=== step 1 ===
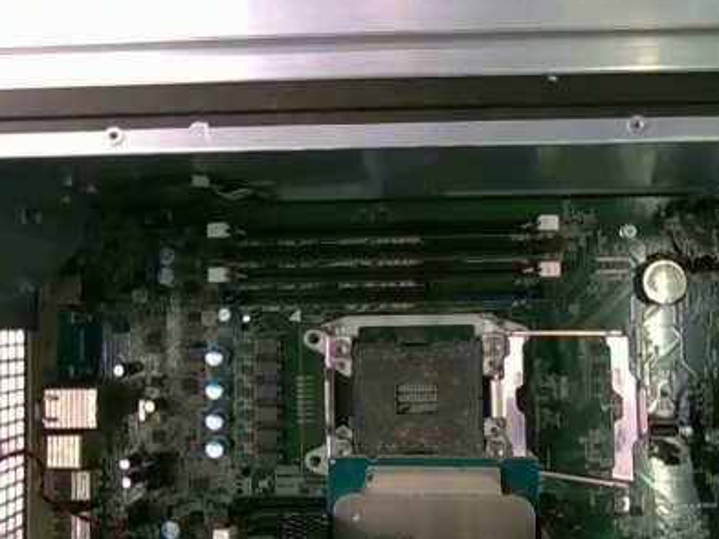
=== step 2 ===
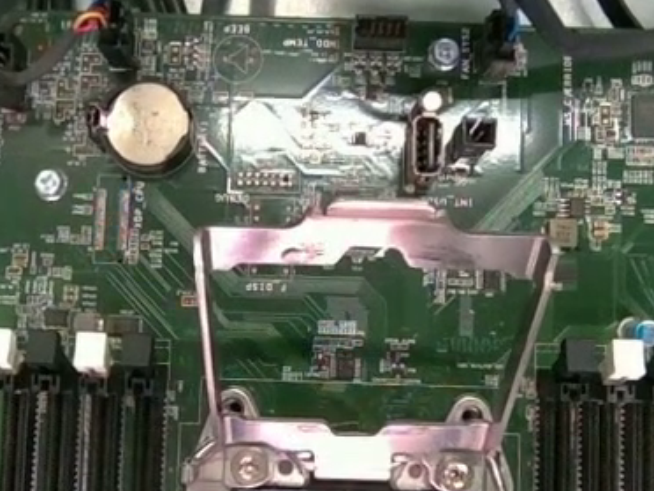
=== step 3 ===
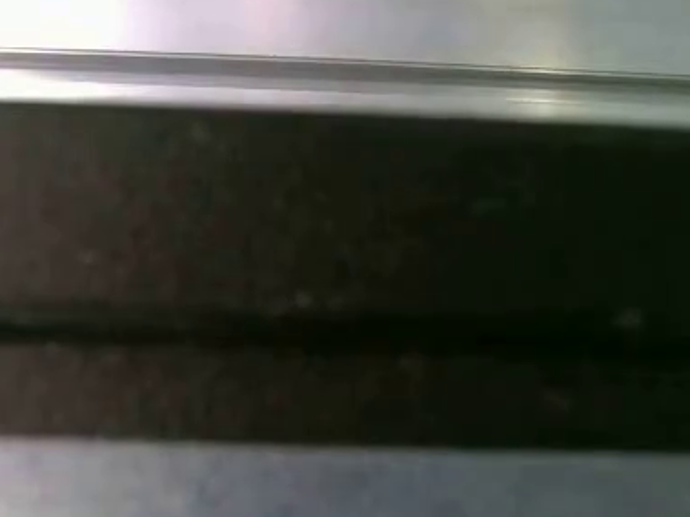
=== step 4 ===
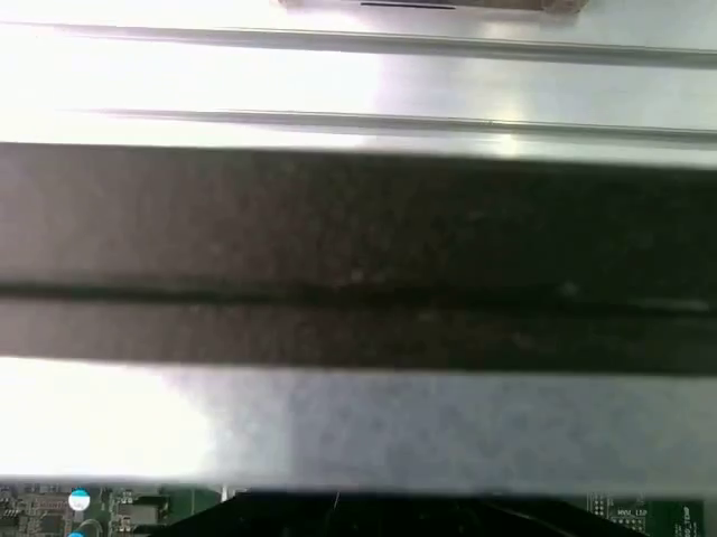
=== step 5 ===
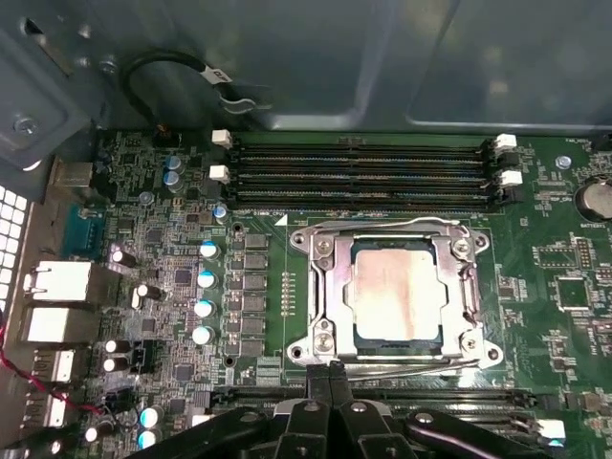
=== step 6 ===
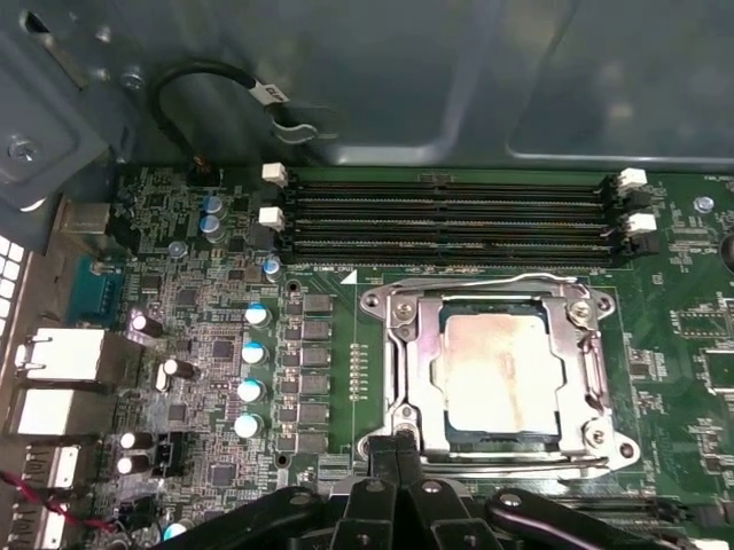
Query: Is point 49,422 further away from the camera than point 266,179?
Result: nope
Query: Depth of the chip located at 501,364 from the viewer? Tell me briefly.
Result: About 168 millimetres from the camera.
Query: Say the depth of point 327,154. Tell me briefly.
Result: Somewhere near 201 millimetres.
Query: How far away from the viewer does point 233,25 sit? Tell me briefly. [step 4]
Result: Somewhere near 204 millimetres.
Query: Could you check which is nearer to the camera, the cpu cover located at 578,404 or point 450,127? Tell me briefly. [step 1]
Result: Looks like point 450,127.
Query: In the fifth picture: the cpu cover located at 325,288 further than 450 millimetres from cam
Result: nope
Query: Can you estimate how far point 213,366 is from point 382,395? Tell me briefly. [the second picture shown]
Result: About 40 millimetres, straight-line.
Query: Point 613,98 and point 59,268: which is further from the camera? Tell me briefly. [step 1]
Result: Probably point 59,268.
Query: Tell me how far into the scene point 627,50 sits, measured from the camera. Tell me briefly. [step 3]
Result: Depth: 221 millimetres.
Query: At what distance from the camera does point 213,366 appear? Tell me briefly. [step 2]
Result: It's about 156 millimetres away.
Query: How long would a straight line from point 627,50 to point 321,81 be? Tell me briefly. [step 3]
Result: I get 91 millimetres.
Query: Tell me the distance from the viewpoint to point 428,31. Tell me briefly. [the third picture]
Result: Point 428,31 sits about 216 millimetres away.
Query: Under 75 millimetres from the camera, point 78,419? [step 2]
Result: nope
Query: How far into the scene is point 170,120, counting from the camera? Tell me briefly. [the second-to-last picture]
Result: I'd say 204 millimetres.
